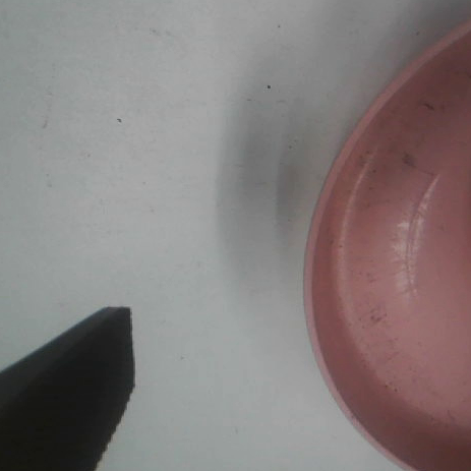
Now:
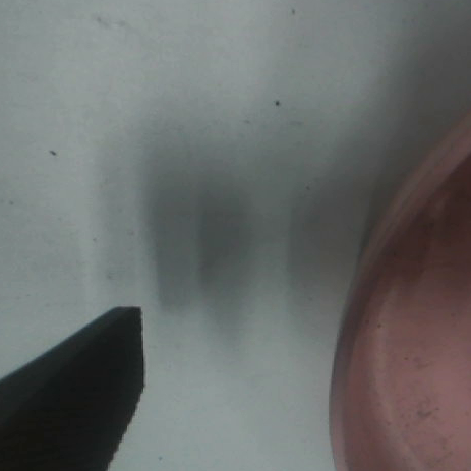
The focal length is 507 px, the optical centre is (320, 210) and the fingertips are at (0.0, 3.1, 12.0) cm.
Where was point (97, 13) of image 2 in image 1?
[152, 27]
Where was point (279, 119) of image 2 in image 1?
[270, 98]
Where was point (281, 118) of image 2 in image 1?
[271, 97]
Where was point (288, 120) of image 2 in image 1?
[276, 99]
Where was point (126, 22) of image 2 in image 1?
[171, 33]
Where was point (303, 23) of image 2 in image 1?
[286, 34]
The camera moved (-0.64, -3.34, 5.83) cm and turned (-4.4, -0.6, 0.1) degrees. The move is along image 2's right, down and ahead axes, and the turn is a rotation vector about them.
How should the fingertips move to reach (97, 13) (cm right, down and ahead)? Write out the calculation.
Match in image 1: (152, 27)
Lens distortion: small
With the camera's turn undone = (152, 27) rotated by (4.4, 0.6, -0.1) degrees = (152, -17)
Disparity in x = 152 - 97 = 55 px
Pixels from centre = 152 - 320 = -168 px
Depth = (focal length * move right - pixels from centre * move ahead) / disparity = (507 * (-0.64) - (-168) * 5.83) / 55 = (-324.48 - (-979.44)) / 55 = 654.96 / 55 = 11.9 cm
Right of the camera = (x - centre x) * depth / focal length = (97 - 320) * 11.9 / 507 = -5.2 cm
Down from the camera = (y - centre y) * depth / focal length = (13 - 210) * 11.9 / 507 = -4.6 cm
Offset = (right, down, depth) - fingertips = (-5.2, -4.6, 11.9) - (0.0, 3.1, 12.0) = (-5.2, -7.7, -0.1) cm
Between the fingers? no
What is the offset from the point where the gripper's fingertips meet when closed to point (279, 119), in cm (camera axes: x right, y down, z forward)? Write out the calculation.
Match in image 1: (270, 98)
Lens distortion: small
With the camera's turn undone = (270, 98) rotated by (4.4, 0.6, -0.1) degrees = (274, 57)
Disparity in y = 57 - 119 = -62 px
Pixels from centre = 57 - 210 = -153 px
Depth = (focal length * move down - pixels from centre * move ahead) / disparity = (507 * (-3.34) - (-153) * 5.83) / (-62) = (-1693.38 - (-891.99)) / (-62) = -801.39 / (-62) = 12.9 cm
Right of the camera = (x - centre x) * depth / focal length = (279 - 320) * 12.9 / 507 = -1.0 cm
Down from the camera = (y - centre y) * depth / focal length = (119 - 210) * 12.9 / 507 = -2.3 cm
Offset = (right, down, depth) - fingertips = (-1.0, -2.3, 12.9) - (0.0, 3.1, 12.0) = (-1.0, -5.4, 0.9) cm
Between the fingers? no
